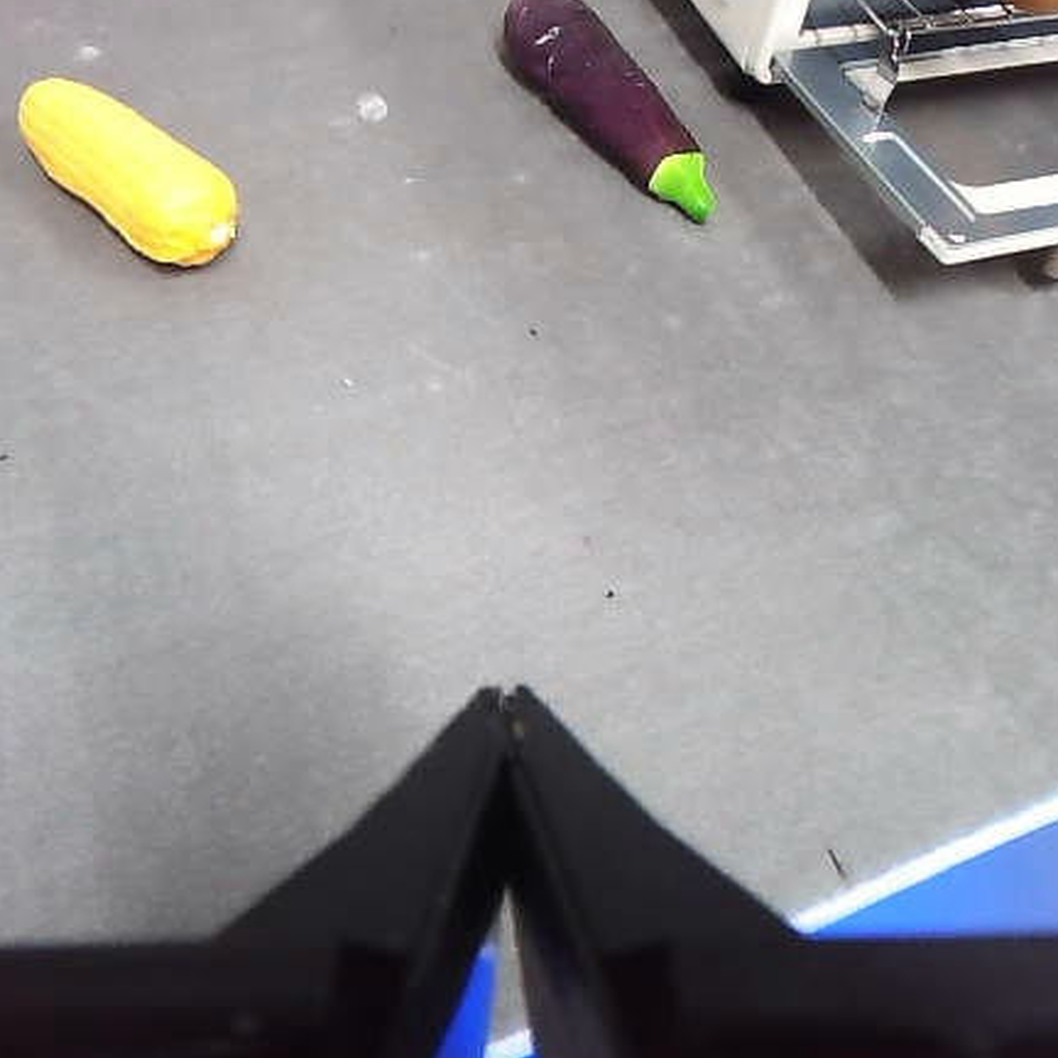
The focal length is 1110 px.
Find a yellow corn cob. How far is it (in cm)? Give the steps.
Position in the image: (145, 180)
Edges: (97, 209), (155, 127)
Size in the image = sqrt((155 - 97)^2 + (209 - 127)^2) = 100 px
Actual size ≈ 4.3 cm
Depth = focal length * actual size / size in the image = 1110 * 4.3 / 100 = 47.7 cm
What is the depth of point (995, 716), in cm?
39.0
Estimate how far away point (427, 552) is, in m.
0.411
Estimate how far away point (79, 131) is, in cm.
48.5
